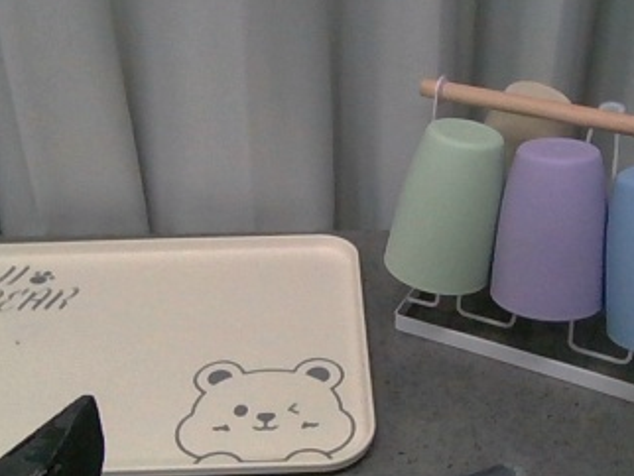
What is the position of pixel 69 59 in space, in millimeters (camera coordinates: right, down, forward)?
(-204, -147, 653)

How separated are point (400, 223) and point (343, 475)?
181 mm

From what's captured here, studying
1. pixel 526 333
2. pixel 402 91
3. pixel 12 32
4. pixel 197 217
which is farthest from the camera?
pixel 197 217

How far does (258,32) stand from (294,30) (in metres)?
0.031

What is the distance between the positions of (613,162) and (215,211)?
367mm

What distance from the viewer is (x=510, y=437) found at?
501 millimetres

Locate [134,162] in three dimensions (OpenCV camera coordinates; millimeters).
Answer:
(-165, -69, 718)

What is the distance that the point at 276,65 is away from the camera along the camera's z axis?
2.174ft

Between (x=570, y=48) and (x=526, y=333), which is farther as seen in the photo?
(x=570, y=48)

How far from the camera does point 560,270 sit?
0.501 meters

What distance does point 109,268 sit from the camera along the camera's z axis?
699 mm

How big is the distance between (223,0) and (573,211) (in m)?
0.325

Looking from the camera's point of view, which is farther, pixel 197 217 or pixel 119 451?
pixel 197 217

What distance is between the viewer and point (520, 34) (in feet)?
2.211

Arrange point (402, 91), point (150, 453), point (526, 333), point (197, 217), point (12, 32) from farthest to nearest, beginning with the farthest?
point (197, 217), point (402, 91), point (12, 32), point (526, 333), point (150, 453)

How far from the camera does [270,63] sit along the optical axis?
0.660 m

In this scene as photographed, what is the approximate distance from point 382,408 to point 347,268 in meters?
0.176

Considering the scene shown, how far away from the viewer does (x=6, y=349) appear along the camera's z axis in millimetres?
602

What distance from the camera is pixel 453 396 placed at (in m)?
0.539

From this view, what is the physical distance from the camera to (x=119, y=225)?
747 mm

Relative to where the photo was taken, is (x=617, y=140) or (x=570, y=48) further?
(x=570, y=48)

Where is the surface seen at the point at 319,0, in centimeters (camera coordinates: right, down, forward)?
(0.3, -19.6, 64.9)

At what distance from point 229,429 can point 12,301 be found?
253mm
